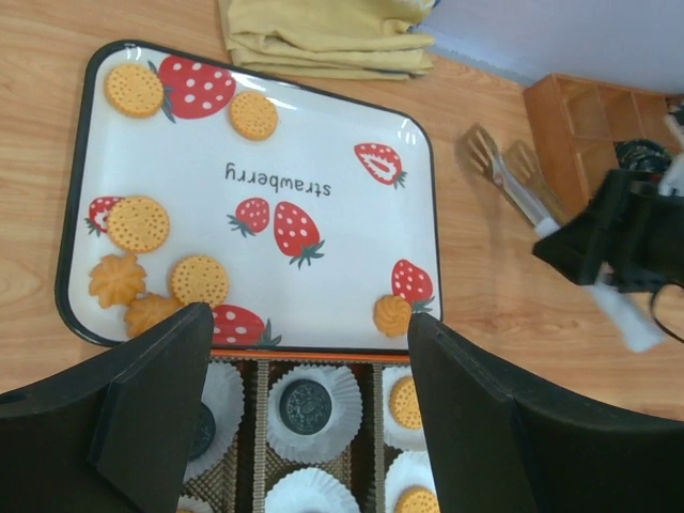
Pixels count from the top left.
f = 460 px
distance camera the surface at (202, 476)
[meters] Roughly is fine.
Around 0.34 m
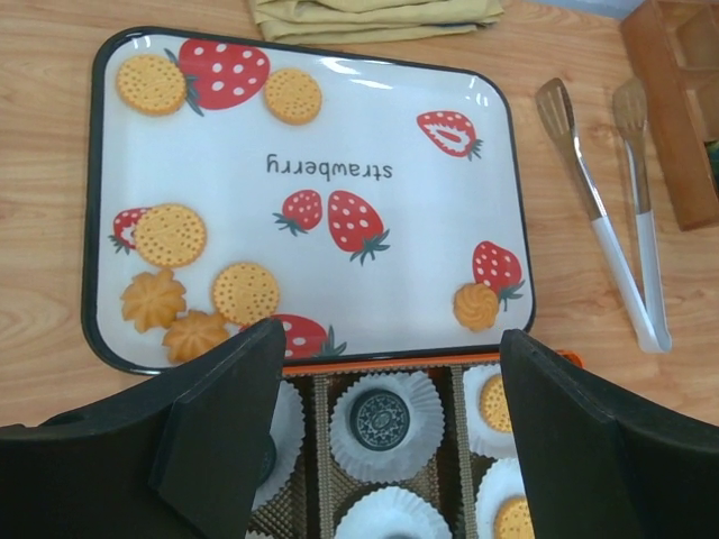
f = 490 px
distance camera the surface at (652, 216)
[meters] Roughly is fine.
Around 0.48 m
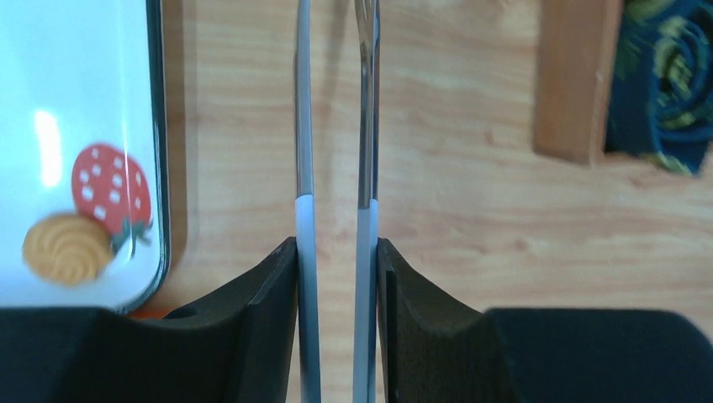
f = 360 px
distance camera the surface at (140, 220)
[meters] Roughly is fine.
Around 0.20 m
